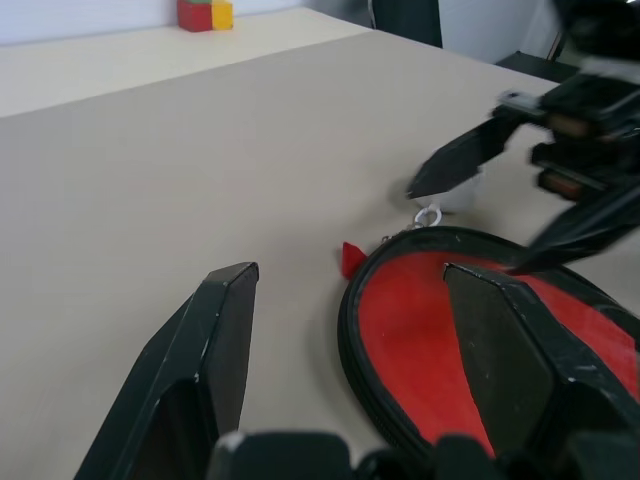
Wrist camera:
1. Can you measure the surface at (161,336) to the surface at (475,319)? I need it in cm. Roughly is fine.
Approximately 6 cm.
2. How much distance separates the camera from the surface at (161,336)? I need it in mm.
About 67 mm.
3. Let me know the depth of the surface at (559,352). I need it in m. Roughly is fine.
Roughly 0.06 m from the viewpoint.
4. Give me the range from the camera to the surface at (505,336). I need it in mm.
Looks like 73 mm.
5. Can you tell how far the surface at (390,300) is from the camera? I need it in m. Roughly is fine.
It's roughly 0.22 m from the lens.
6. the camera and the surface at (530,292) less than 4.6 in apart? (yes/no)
yes
